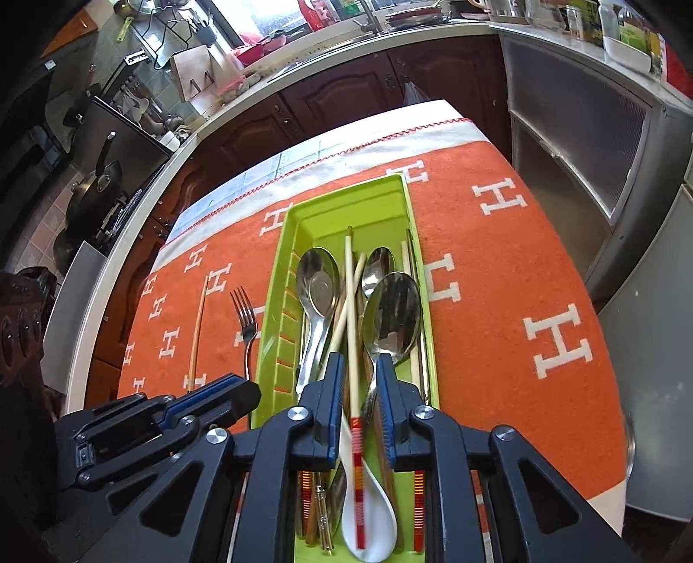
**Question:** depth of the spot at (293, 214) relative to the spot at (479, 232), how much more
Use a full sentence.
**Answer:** Taking the spot at (479, 232) as the reference, the spot at (293, 214) is farther away by 39 mm.

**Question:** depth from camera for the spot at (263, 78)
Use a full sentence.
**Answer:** From where the picture was taken, the spot at (263, 78) is about 909 mm away.

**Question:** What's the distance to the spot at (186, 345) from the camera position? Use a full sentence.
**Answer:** The range from the camera to the spot at (186, 345) is 287 mm.

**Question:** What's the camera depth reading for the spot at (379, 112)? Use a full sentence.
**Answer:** The range from the camera to the spot at (379, 112) is 736 mm.

